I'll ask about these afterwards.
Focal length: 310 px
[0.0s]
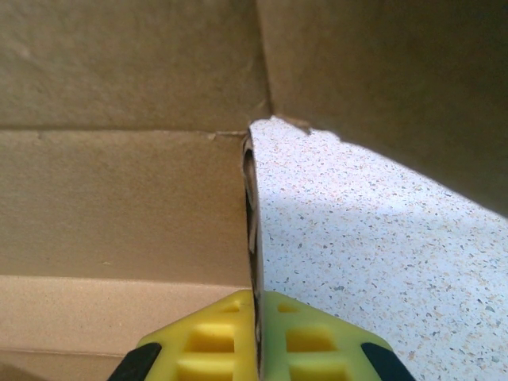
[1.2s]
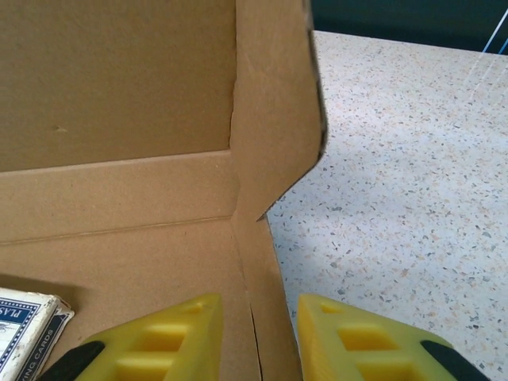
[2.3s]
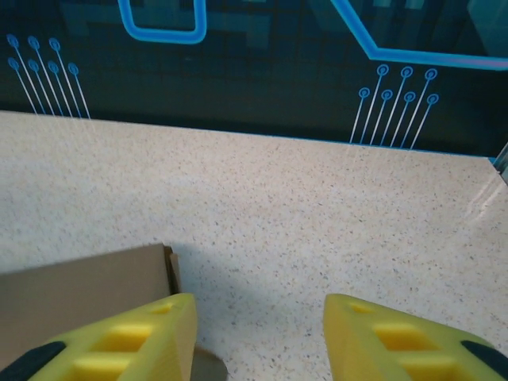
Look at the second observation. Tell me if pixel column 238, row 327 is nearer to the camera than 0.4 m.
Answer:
Yes.
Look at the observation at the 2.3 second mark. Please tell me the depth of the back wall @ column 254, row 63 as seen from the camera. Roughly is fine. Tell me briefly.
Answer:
Approximately 0.50 m.
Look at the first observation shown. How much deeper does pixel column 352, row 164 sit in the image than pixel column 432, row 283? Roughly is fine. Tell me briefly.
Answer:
Close to 0.11 m.
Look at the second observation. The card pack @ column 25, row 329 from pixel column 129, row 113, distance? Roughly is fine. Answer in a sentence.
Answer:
I'd say 0.12 m.
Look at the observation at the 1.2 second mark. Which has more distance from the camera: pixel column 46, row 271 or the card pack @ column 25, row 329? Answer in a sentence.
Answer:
Pixel column 46, row 271 sits farther back.
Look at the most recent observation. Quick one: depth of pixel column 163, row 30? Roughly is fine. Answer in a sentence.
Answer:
Pixel column 163, row 30 sits about 0.48 m away.
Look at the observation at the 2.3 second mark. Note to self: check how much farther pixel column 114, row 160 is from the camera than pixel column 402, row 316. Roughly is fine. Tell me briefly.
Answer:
0.42 m farther.
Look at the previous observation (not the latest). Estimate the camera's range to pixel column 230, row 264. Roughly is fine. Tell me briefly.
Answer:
Looks like 0.19 m.
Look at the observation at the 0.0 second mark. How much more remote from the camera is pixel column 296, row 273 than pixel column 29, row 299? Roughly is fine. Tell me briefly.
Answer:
by 0.05 m
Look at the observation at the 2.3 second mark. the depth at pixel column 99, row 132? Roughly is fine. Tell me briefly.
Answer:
Close to 0.55 m.
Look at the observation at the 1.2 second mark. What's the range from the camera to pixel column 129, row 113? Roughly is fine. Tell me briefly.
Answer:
Roughly 0.13 m from the viewpoint.
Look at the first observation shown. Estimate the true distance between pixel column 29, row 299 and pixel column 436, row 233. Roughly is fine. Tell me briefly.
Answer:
Somewhere around 0.31 m.
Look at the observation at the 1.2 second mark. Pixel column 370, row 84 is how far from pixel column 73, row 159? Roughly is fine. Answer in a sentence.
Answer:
I get 0.29 m.
